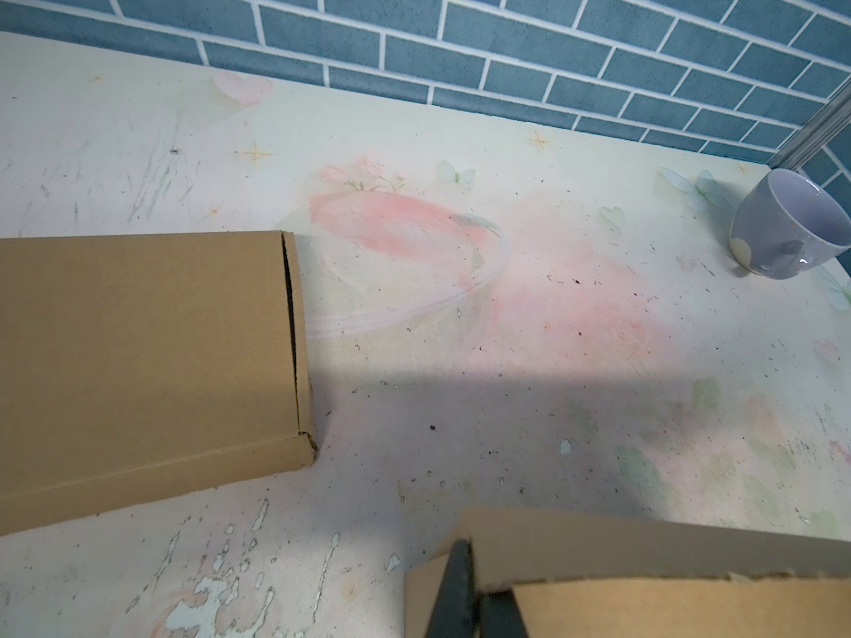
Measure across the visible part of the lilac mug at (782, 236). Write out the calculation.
Physical size ≈ 13.1 cm
Edges: (749, 270), (826, 192)
Apparent size = √((826 - 749)² + (270 - 192)²) = 110 px
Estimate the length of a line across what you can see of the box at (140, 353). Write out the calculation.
Physical size ≈ 14.9 cm
Edges: (137, 235), (145, 501)
Apparent size = √((145 - 137)² + (501 - 235)²) = 266 px
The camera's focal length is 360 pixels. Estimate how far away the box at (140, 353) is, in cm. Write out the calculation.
Depth = focal length × physical size / apparent size = 360 × 14.9 / 266 = 20.2 cm
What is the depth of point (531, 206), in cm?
40.5
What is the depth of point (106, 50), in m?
0.343
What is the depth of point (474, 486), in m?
0.253
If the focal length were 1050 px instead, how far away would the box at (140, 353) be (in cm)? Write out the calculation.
Depth = focal length × physical size / apparent size = 1050 × 14.9 / 266 = 58.8 cm
